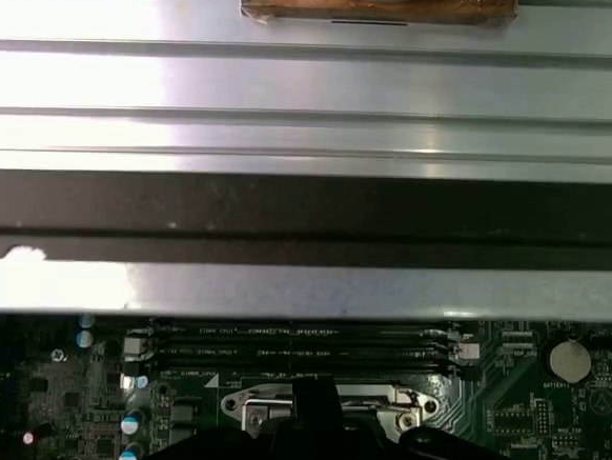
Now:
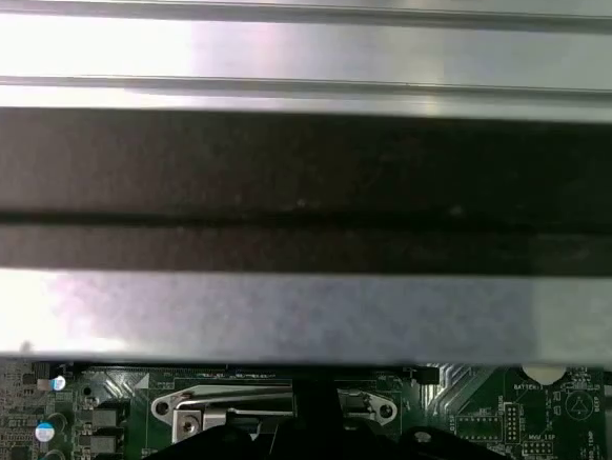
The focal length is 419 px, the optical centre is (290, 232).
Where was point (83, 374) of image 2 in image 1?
[161, 374]
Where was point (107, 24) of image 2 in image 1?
[173, 62]
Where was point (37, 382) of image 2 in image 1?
[121, 381]
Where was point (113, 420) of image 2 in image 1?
[189, 415]
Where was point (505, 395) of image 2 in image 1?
[536, 392]
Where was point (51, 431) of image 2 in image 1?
[134, 424]
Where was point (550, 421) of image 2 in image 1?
[576, 416]
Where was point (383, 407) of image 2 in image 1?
[427, 403]
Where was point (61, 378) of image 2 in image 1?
[144, 377]
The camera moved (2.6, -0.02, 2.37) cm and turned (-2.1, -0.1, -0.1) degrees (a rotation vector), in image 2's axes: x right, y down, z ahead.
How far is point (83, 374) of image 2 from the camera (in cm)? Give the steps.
In image 1: (161, 374)
Lens distortion: small
Without the rotation = (161, 374) rotated by (2.1, 0.1, 0.1) degrees = (163, 357)
Parallax in x = 163 − 83 = 80 px
Pixels from centre = 163 − 290 = -127 px
Depth = (focal length × move right − pixels from centre × move ahead) / parallax = (419 × 2.6 − (-127) × 2.37) / 80 = (1089.4 − (-300.99)) / 80 = 1390.39 / 80 = 17.4 cm
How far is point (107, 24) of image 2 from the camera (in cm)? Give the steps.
In image 1: (173, 62)
Lens distortion: small
Without the rotation = (173, 62) rotated by (2.1, 0.1, 0.1) degrees = (172, 44)
Parallax in x = 172 − 107 = 65 px
Pixels from centre = 172 − 290 = -118 px
Depth = (focal length × move right − pixels from centre × move ahead) / parallax = (419 × 2.6 − (-118) × 2.37) / 65 = (1089.4 − (-279.66)) / 65 = 1369.06 / 65 = 21.1 cm
